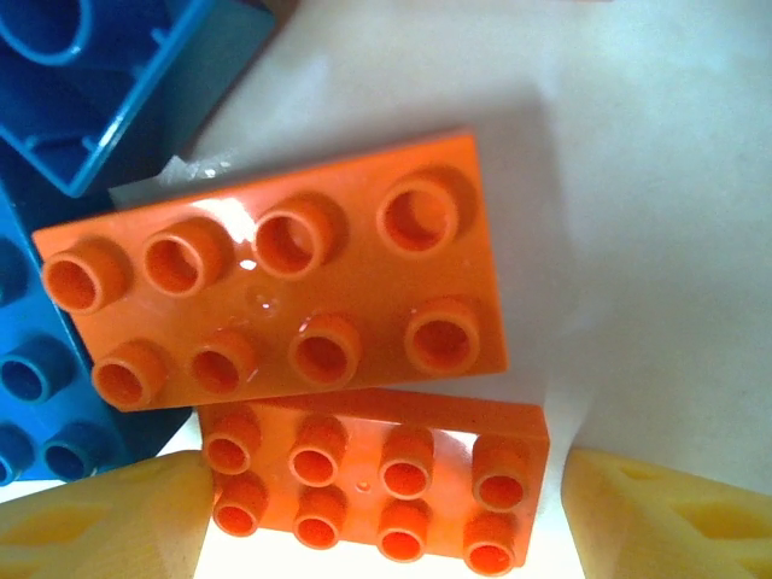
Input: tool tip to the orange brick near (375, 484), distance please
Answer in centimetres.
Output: 0.8 centimetres
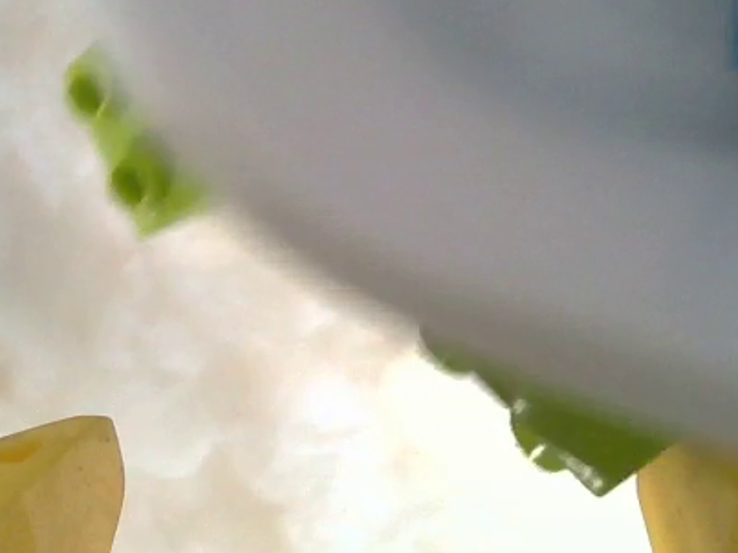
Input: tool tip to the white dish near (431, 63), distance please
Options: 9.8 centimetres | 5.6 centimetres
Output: 5.6 centimetres
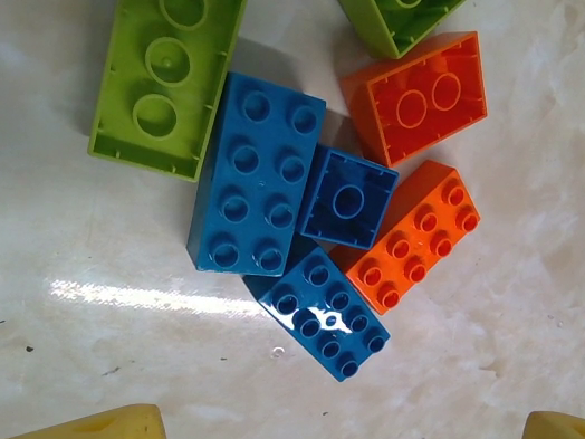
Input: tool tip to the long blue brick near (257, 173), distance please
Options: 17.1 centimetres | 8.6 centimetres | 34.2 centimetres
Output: 8.6 centimetres
